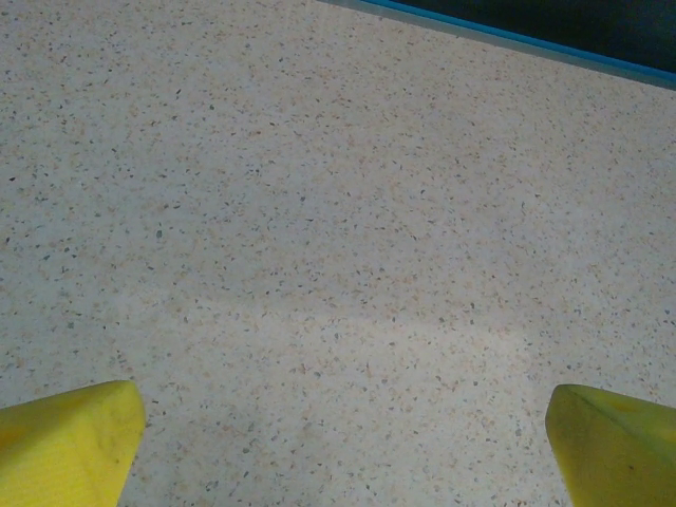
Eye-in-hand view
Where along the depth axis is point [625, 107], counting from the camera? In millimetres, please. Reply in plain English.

In this image, the depth of point [625, 107] is roughly 405 millimetres.

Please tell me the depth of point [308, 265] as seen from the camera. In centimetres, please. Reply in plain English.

From the viewpoint of this photo, point [308, 265] is 26.8 centimetres away.

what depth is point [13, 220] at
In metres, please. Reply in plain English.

Point [13, 220] is at a depth of 0.238 metres.

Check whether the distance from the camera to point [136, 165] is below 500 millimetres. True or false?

true

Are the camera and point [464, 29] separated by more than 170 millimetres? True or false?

true

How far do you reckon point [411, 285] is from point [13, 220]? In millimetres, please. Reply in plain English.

A straight line from point [411, 285] to point [13, 220] would be 247 millimetres long.

